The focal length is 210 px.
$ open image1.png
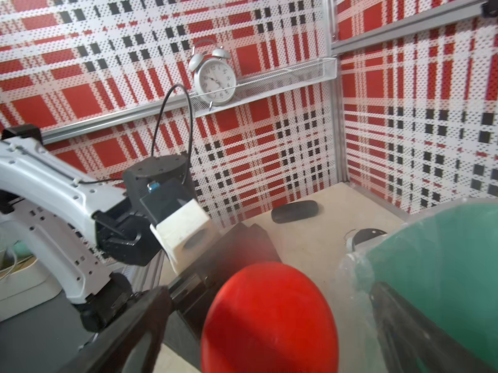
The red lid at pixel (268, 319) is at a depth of 90 mm.
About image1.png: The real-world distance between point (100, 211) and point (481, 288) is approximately 472 mm.
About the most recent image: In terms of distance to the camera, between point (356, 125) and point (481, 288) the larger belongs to point (356, 125).
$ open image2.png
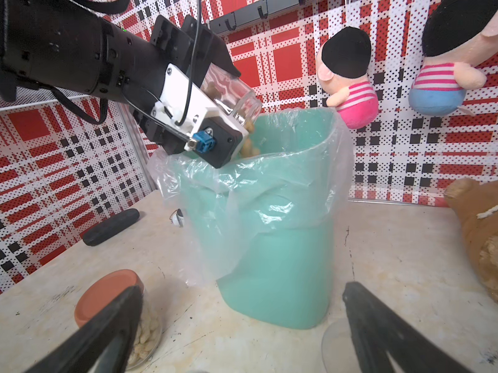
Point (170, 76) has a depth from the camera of 185 mm.
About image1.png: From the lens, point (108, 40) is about 573 mm away.
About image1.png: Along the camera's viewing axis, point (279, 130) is 759 mm out.
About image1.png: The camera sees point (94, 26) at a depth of 558 mm.
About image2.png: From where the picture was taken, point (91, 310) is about 264 mm away.
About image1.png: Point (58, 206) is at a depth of 302 mm.
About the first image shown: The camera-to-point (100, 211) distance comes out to 281 mm.
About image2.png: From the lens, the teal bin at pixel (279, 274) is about 255 mm away.
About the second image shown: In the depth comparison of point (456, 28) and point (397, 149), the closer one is point (456, 28).
